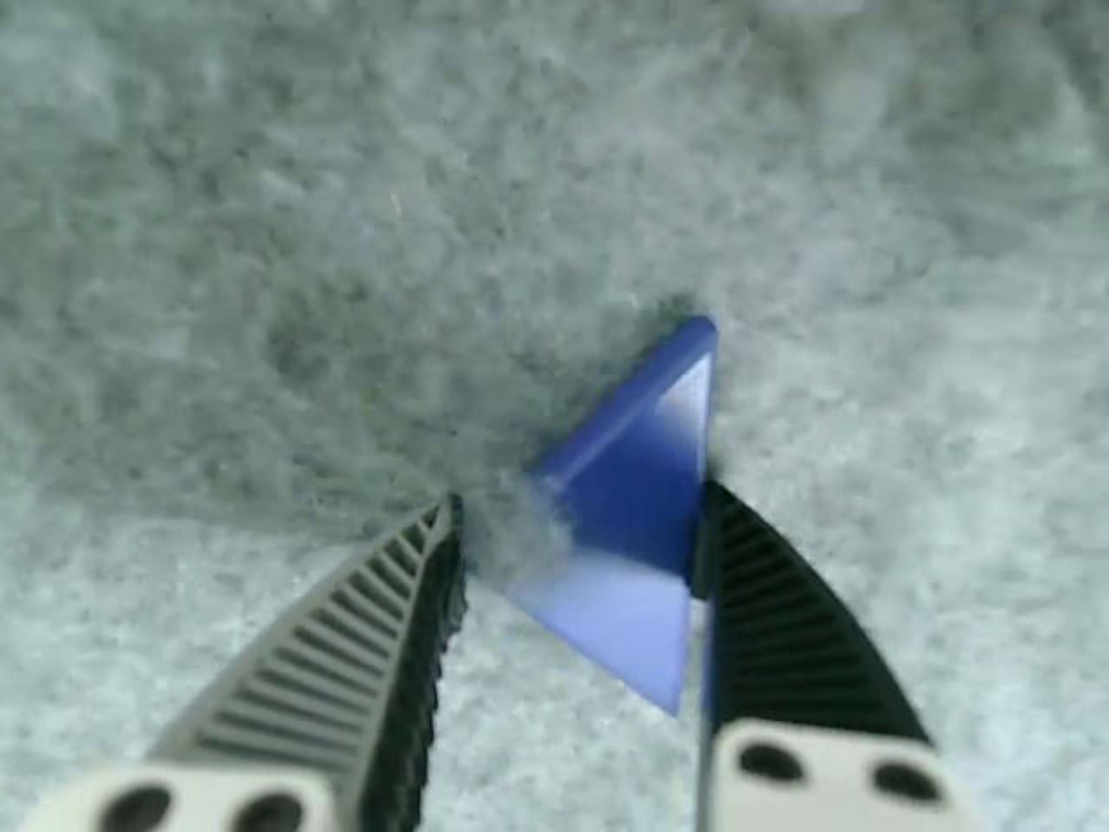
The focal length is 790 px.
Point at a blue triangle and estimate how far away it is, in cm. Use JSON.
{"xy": [626, 486], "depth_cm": 11.1}
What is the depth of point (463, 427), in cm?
11.0
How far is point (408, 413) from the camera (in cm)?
10.8
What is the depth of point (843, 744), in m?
0.07
